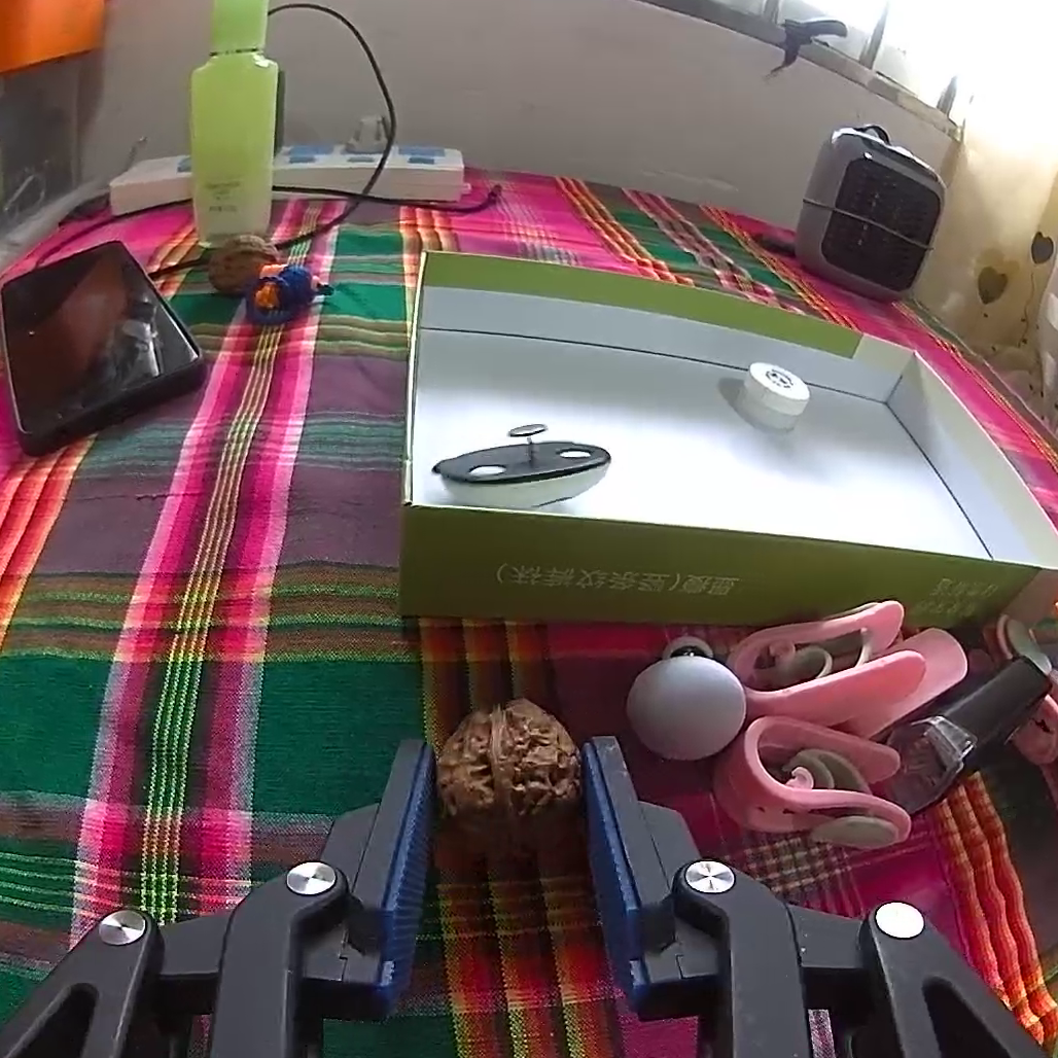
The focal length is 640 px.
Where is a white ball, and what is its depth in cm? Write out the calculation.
Pixel: (683, 710)
Edge pixels: (646, 746), (725, 667)
Size in pixels = √((725 − 646)² + (746 − 667)²) = 112 px
Real size ≈ 2.4 cm
Distance from the camera = focal length × real size / size in pixels = 640 × 2.4 / 112 = 13.7 cm
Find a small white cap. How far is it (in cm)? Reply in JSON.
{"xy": [776, 393], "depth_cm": 21.8}
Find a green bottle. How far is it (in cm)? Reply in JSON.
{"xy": [233, 113], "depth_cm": 22.9}
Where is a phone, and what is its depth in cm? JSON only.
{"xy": [94, 345], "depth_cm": 19.5}
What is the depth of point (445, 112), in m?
0.463
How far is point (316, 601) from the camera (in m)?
0.150
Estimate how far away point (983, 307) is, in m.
0.558
